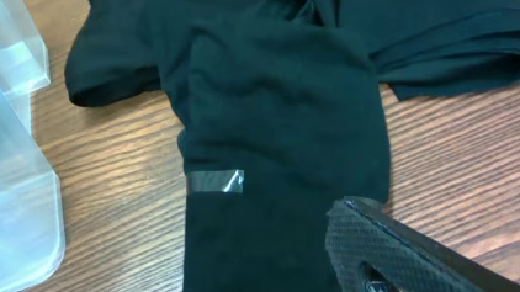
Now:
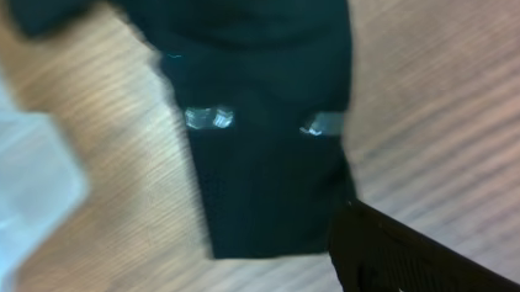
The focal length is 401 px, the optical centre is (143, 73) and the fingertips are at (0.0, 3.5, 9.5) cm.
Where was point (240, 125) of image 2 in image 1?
[249, 191]
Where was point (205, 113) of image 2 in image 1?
[213, 177]
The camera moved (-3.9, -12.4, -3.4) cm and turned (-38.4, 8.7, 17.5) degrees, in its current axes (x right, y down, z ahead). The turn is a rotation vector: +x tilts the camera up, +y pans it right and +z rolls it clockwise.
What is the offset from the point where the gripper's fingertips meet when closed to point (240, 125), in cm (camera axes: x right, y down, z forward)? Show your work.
In image 1: (249, 191)
Lens distortion: small
With the camera's turn undone = (249, 191) rotated by (38.4, -8.7, -17.5) degrees = (177, -115)
Parallax in y = -115 - 125 = -240 px
Pixels from centre = -115 - 73 = -188 px
Depth = (focal length * move down - pixels from centre * move ahead) / parallax = (401 * (-12.4) - (-188) * (-3.4)) / (-240) = (-4972.4 - 639.2) / (-240) = -5611.6 / (-240) = 23.4 cm
Right of the camera = (x - centre x) * depth / focal length = (240 - 143) * 23.4 / 401 = 5.7 cm
Down from the camera = (y - centre y) * depth / focal length = (125 - 73) * 23.4 / 401 = 3.0 cm
From the fingertips = (right, down, depth) - fingertips = (5.7, 3.0, 23.4) - (0.0, 3.5, 9.5) = (5.7, -0.5, 13.9) cm
Between the fingers? no
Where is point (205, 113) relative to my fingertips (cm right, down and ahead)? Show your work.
In image 1: (213, 177)
Lens distortion: small
With the camera's turn undone = (213, 177) rotated by (38.4, -8.7, -17.5) degrees = (138, -118)
Parallax in y = -118 - 113 = -231 px
Pixels from centre = -118 - 73 = -191 px
Depth = (focal length * move down - pixels from centre * move ahead) / parallax = (401 * (-12.4) - (-191) * (-3.4)) / (-231) = (-4972.4 - 649.4) / (-231) = -5621.8 / (-231) = 24.3 cm
Right of the camera = (x - centre x) * depth / focal length = (205 - 143) * 24.3 / 401 = 3.8 cm
Down from the camera = (y - centre y) * depth / focal length = (113 - 73) * 24.3 / 401 = 2.4 cm
From the fingertips = (right, down, depth) - fingertips = (3.8, 2.4, 24.3) - (0.0, 3.5, 9.5) = (3.8, -1.1, 14.8) cm
Between the fingers? no
